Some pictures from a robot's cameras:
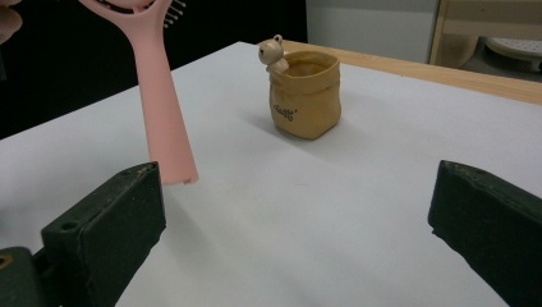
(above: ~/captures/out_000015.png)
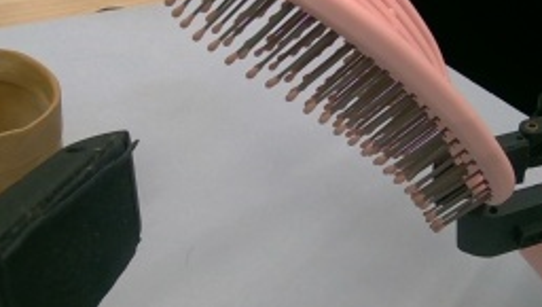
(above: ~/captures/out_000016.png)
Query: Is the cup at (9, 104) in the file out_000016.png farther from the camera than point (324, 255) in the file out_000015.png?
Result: yes
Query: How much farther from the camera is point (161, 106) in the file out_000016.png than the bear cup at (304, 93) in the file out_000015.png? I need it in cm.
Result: 5.9 centimeters
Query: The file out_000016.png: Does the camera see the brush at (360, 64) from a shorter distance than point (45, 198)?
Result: no
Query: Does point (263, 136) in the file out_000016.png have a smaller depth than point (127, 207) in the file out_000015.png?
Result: no
